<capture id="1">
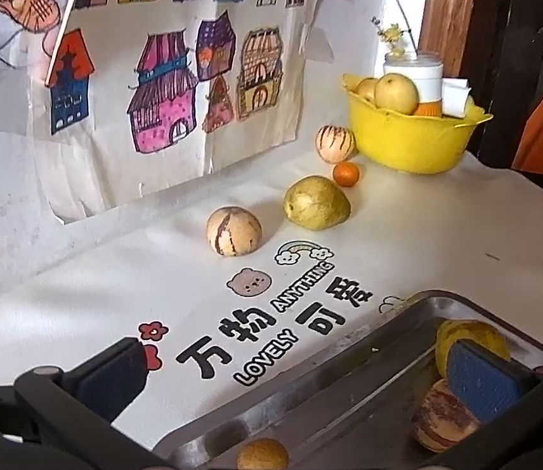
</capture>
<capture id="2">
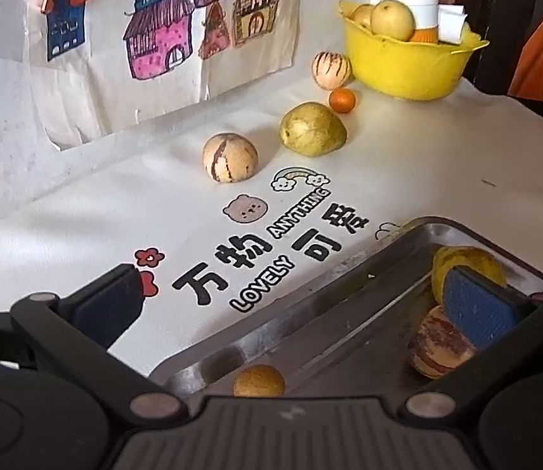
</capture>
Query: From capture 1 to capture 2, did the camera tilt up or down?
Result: Down
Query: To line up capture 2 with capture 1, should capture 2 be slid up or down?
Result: Down
